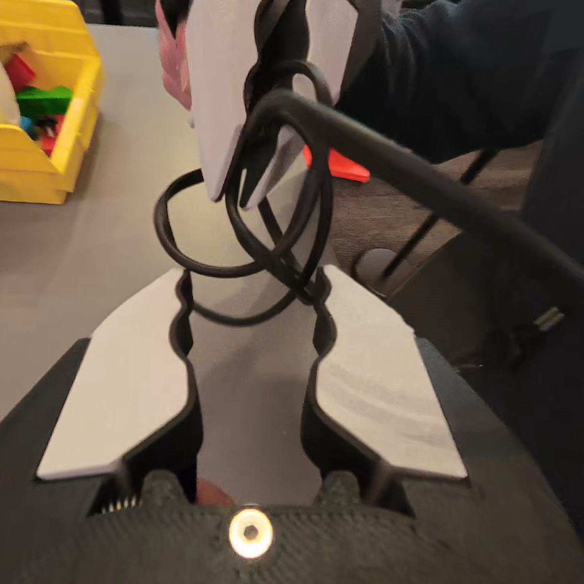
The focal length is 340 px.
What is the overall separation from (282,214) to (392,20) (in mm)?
197

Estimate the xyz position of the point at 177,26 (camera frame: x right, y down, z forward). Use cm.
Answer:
(-5.2, -11.8, 14.9)

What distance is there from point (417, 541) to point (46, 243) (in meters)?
0.385

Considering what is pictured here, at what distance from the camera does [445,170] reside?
5.547ft

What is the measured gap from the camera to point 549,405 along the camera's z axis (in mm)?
246

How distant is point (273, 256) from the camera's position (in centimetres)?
12.3

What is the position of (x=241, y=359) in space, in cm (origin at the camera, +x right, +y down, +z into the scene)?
(-4.9, 6.2, 30.6)

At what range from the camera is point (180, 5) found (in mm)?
137

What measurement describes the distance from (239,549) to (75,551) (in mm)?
23

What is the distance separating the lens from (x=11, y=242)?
1.011 ft

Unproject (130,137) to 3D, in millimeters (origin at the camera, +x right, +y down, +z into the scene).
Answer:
(-207, -194, 412)

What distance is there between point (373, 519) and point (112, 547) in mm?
38

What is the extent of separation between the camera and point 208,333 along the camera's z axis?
1.020 ft

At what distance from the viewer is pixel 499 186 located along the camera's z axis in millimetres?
1776

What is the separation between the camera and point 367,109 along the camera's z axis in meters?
0.309

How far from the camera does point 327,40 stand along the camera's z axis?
14.0 centimetres
